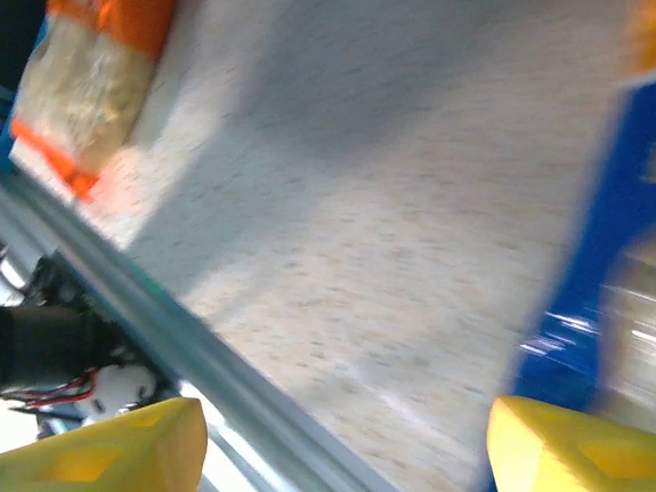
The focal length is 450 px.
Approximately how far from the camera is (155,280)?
0.34 metres

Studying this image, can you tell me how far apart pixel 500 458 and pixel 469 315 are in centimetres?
13.7

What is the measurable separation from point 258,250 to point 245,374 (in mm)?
81

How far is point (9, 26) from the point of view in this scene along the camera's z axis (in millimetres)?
492

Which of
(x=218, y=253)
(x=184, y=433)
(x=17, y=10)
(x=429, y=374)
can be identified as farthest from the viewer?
(x=17, y=10)

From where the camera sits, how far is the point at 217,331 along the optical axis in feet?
0.99

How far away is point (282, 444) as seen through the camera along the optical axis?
26.5cm

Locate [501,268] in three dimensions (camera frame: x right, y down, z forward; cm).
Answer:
(8.4, 1.1, 21.3)

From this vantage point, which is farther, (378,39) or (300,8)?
(300,8)

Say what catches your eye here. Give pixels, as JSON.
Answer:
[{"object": "blue bag", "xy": [646, 261]}]

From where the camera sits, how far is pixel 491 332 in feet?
0.69

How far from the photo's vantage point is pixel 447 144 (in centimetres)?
23.5

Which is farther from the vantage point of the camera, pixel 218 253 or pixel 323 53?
pixel 218 253

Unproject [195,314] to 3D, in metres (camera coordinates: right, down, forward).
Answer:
(-0.092, 0.048, 0.314)

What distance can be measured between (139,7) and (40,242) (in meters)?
0.24

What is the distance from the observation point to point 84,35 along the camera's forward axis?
37.8cm

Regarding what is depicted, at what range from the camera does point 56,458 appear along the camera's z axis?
0.07 metres

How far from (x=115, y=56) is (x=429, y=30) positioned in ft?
0.81
